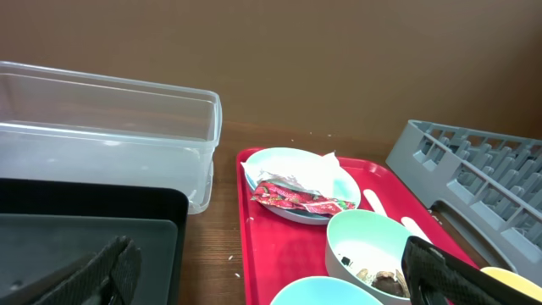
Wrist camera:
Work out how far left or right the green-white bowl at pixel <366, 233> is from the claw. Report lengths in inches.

4.7 inches right

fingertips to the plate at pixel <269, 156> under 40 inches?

yep

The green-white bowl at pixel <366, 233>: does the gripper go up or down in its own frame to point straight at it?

down

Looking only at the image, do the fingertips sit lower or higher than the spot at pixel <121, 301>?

higher

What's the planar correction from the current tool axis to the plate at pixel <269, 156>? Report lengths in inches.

0.1 inches left and 5.7 inches down

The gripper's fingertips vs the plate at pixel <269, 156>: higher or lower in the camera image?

lower

